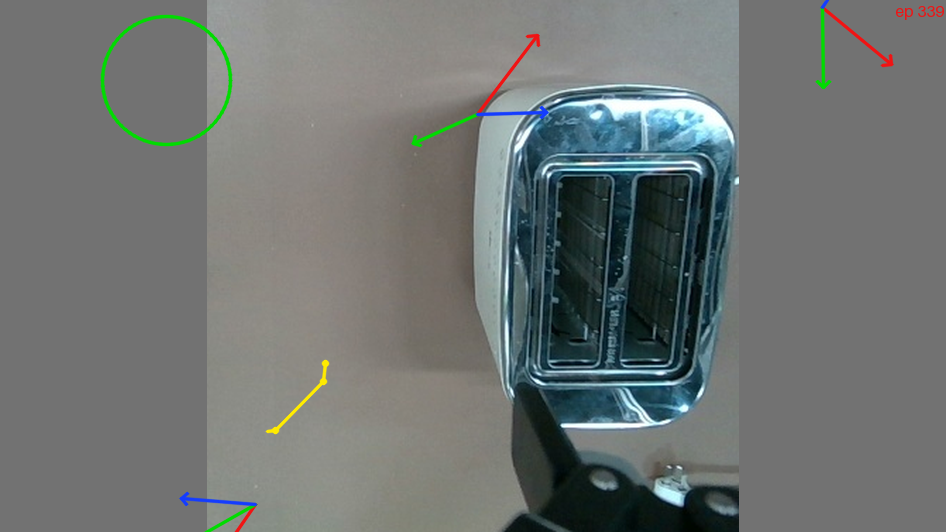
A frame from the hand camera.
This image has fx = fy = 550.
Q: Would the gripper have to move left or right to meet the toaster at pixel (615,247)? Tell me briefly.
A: Confirmed: right.
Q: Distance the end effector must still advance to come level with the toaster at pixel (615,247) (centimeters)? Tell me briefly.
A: Close to 20.9 cm.
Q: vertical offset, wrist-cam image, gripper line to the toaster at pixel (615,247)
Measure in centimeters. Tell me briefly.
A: Offset is 0.3 cm up.
